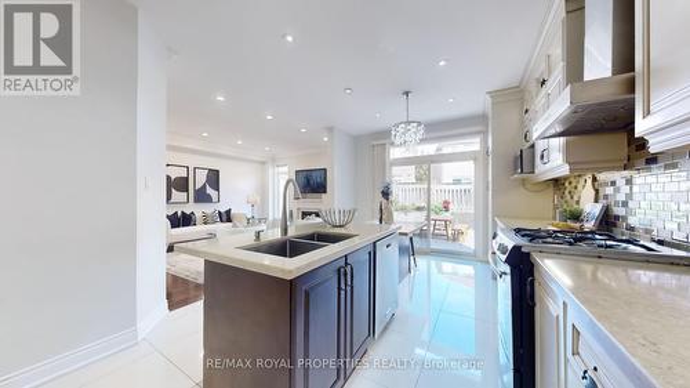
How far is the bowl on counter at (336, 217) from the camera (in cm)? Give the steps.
Edge pixels: (319, 214), (355, 214)
Actual size ≈ 32.5 cm
Size in pixels = 355 - 319 = 36 px
Focal length ≈ 250 px
Distance from the camera = focal length × actual size / size in pixels = 250 × 32.5 / 36 = 225.7 cm
